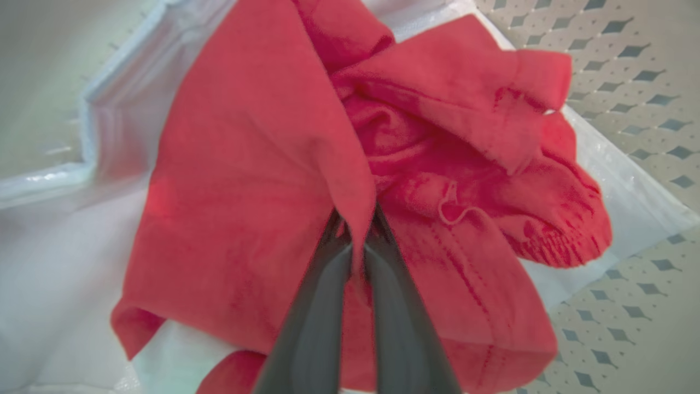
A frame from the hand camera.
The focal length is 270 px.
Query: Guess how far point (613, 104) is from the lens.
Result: 13.3 centimetres
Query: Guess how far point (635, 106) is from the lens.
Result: 12.6 centimetres
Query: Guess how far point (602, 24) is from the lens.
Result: 11.3 centimetres
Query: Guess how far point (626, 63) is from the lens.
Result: 11.6 centimetres
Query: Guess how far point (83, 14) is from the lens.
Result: 15.3 centimetres
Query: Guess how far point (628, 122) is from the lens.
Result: 13.3 centimetres
